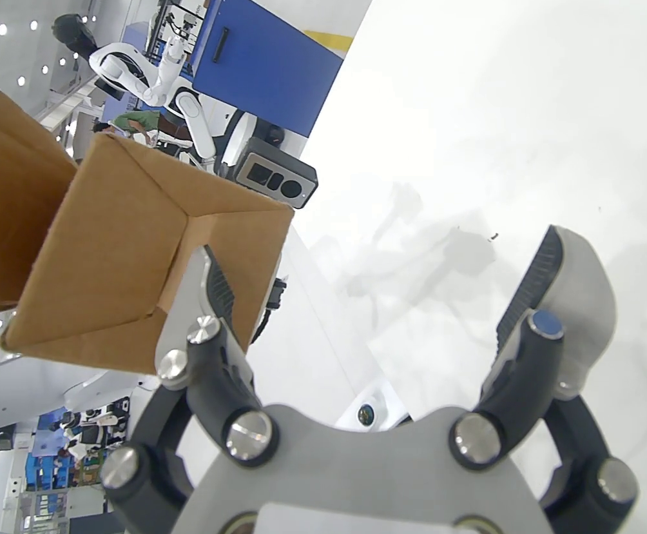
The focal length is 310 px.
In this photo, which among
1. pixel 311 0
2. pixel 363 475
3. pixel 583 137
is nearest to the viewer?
pixel 363 475

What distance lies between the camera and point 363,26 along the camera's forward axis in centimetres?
53.6

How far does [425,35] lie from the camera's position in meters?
0.398

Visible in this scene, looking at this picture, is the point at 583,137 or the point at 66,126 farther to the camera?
the point at 66,126

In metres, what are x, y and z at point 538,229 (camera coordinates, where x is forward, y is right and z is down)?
(0.257, 0.196, -0.033)

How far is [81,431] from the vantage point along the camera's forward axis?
5.285 metres

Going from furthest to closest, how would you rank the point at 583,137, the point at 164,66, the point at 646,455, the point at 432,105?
the point at 164,66 > the point at 432,105 > the point at 583,137 > the point at 646,455

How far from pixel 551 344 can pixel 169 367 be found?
0.304ft

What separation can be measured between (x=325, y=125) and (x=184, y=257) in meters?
0.529

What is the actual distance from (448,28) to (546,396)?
1.574 ft

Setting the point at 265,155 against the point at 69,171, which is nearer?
the point at 69,171

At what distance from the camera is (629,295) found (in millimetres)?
201

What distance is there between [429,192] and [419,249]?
71 millimetres

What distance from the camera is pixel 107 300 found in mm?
129

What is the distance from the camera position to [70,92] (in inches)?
208.06

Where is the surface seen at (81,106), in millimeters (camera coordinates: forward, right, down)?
(5099, -4017, -2635)

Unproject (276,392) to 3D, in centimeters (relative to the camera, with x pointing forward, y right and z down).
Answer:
(198.7, -25.9, 74.9)

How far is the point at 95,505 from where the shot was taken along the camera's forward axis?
4.996m

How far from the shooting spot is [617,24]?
8.28 inches

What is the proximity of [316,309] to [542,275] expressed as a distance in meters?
1.687

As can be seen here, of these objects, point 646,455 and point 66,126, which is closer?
point 646,455

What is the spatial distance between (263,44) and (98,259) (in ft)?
4.789

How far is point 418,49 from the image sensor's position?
0.406 metres
